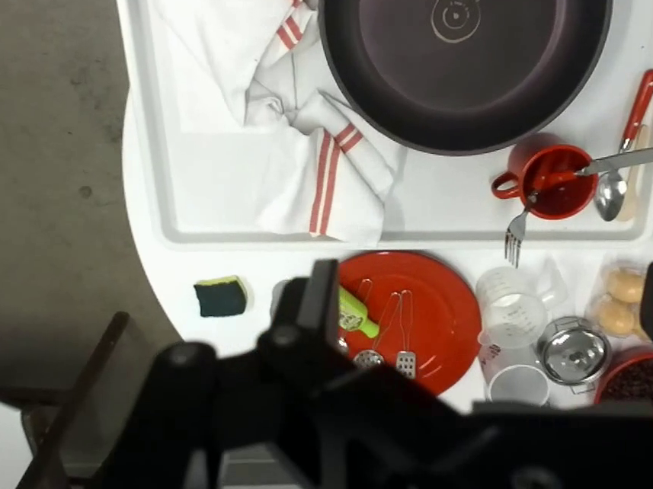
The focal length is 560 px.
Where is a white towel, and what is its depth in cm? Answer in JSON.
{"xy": [214, 39], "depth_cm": 60.5}
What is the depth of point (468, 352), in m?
0.793
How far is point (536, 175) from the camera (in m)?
0.649
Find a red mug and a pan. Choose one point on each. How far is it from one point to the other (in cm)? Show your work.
Red mug: at (557, 183), depth ≈ 65.4 cm
Pan: at (462, 54), depth ≈ 64.6 cm
Gap in the image plane ≈ 18.7 cm
Depth gap = 65.4 − 64.6 = 0.8 cm
Total distance = √(gap in the image plane² + depth gap²) = √(18.7² + 0.8²) = 18.7 cm
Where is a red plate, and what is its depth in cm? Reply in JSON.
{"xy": [445, 298], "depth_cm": 76.4}
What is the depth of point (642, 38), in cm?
64.8
